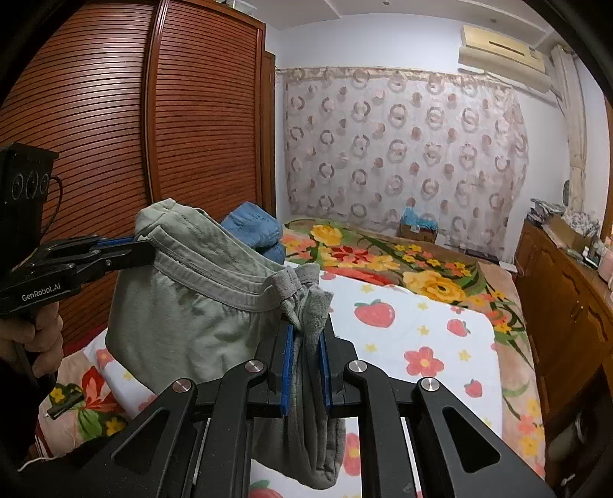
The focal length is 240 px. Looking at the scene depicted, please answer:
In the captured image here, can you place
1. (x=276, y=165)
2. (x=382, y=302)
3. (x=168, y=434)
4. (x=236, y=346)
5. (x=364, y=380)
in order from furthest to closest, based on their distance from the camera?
1. (x=276, y=165)
2. (x=382, y=302)
3. (x=236, y=346)
4. (x=364, y=380)
5. (x=168, y=434)

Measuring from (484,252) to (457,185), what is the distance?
24.15 inches

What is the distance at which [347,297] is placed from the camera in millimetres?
461

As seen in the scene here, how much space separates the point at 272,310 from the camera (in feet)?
0.446

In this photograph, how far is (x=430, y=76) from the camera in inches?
52.18

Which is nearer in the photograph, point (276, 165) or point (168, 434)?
point (168, 434)

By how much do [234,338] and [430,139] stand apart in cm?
208.4

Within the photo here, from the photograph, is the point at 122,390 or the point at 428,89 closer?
the point at 122,390

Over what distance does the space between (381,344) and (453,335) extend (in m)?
0.136

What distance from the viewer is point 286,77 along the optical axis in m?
1.830

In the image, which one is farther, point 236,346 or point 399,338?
point 399,338

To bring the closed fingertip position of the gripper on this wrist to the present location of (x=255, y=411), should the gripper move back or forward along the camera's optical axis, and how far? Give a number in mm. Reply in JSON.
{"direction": "back", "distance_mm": 61}

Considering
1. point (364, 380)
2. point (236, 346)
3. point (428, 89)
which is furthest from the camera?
point (428, 89)

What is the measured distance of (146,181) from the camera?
2.364ft

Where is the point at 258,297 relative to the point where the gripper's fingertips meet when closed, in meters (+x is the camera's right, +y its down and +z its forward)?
(-0.028, -0.018, 0.019)

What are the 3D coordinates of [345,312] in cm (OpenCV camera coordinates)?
(7.4, 7.9, 42.2)

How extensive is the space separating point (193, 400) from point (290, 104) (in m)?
2.451

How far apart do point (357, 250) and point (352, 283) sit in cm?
84.7

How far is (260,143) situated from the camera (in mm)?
1250

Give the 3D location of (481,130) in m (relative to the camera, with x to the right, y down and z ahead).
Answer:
(1.396, -1.069, 1.334)

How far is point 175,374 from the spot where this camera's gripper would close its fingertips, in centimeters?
10.1

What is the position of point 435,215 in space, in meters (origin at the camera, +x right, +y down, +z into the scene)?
(1.107, -0.430, 1.835)

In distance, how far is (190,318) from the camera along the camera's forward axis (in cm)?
15.4

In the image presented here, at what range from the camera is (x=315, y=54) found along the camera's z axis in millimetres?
1626

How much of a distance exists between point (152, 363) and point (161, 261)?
0.077 m

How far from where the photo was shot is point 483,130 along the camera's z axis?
1.322 meters

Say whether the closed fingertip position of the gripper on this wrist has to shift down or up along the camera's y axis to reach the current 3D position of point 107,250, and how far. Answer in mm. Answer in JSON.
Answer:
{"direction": "up", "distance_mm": 48}
